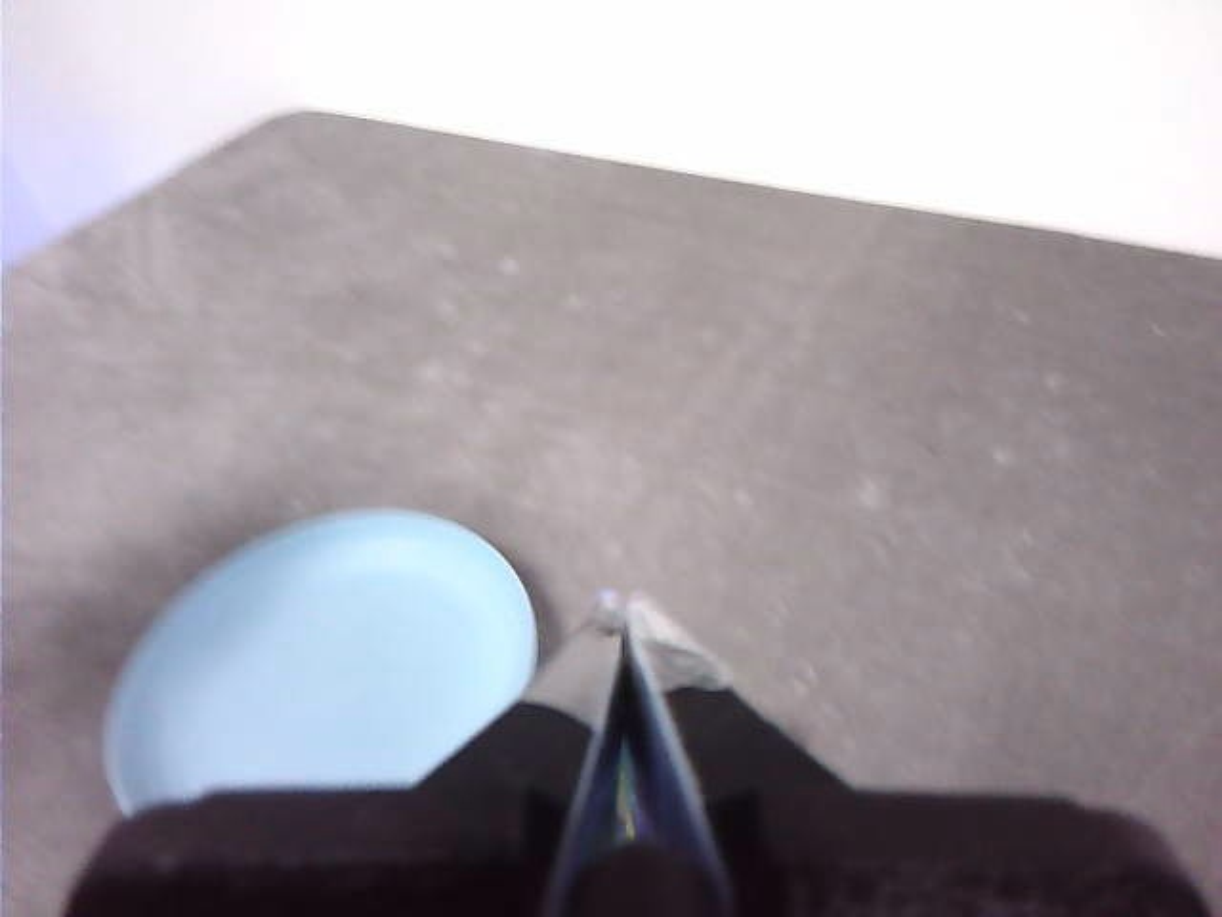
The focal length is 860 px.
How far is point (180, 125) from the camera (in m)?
0.98
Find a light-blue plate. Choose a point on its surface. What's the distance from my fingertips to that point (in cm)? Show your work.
Where the fingertips would meet: at (625, 622), depth ≈ 13.4 cm
Light-blue plate: at (350, 644), depth ≈ 45.5 cm
Forward = object depth - fingertip depth = 45.5 - 13.4 = 32.1 cm
Right of the fingertips ≈ -14.5 cm
Down from the fingertips ≈ 7.4 cm
Total distance = √(forward² + right² + down²) = √(32.1² + (-14.5)² + 7.4²) = 36.0 cm
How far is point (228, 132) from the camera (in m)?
0.95
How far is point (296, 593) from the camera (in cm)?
47.9
